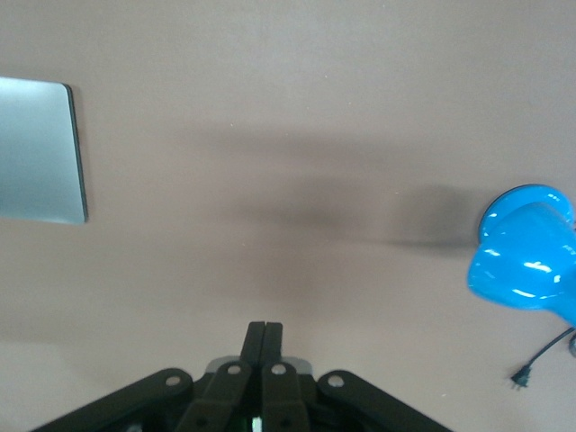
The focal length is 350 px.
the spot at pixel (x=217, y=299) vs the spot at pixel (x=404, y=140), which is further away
Farther: the spot at pixel (x=217, y=299)
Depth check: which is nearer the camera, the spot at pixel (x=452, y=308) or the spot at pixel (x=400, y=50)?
The spot at pixel (x=400, y=50) is the nearer one.
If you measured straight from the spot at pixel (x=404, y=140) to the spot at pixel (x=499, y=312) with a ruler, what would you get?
Roughly 36.7 cm.
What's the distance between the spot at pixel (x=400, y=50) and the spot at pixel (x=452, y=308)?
Estimated: 43.7 cm.
